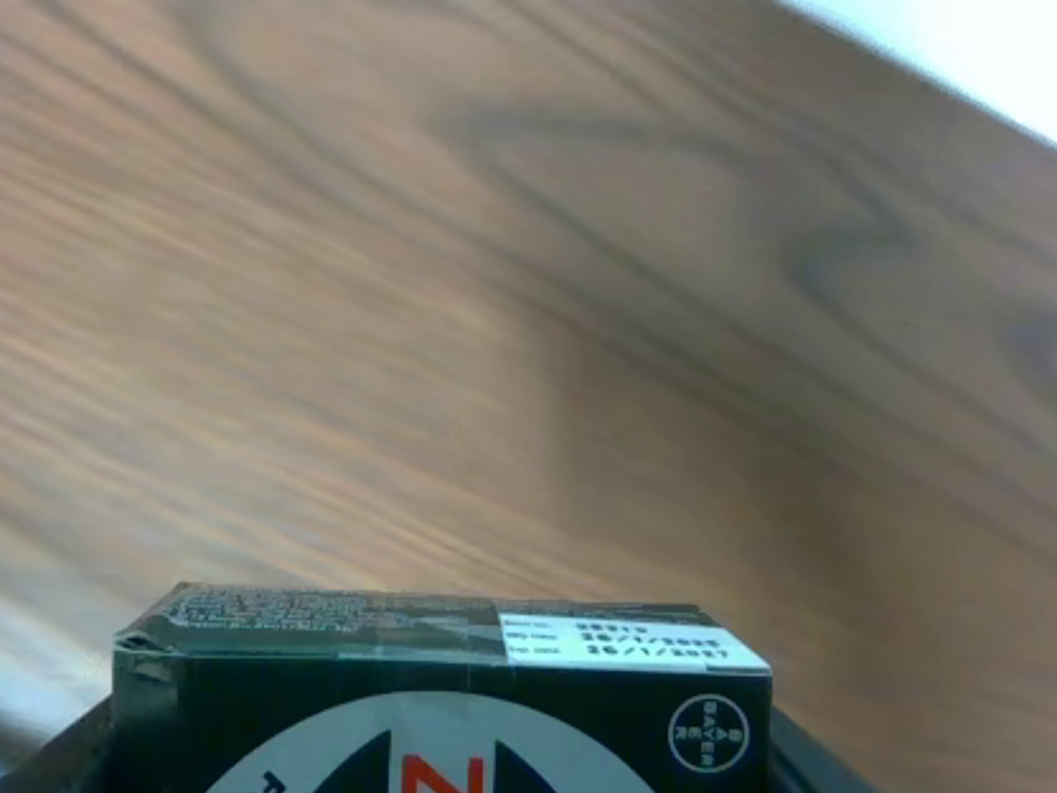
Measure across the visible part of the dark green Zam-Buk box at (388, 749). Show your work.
True size ≈ 6.1 cm
Edge pixels: (110, 749), (766, 749)
Apparent size = 766 − 110 = 656 px
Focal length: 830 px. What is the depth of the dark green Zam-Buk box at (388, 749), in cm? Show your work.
Distance = focal length × true size ÷ apparent size = 830 × 6.1 ÷ 656 = 7.7 cm
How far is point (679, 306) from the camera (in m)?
0.29
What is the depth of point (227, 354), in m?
0.28
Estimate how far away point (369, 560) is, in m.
0.27
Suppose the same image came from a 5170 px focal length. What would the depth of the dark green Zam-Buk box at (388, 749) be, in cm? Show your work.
Distance = focal length × true size ÷ apparent size = 5170 × 6.1 ÷ 656 = 48.1 cm
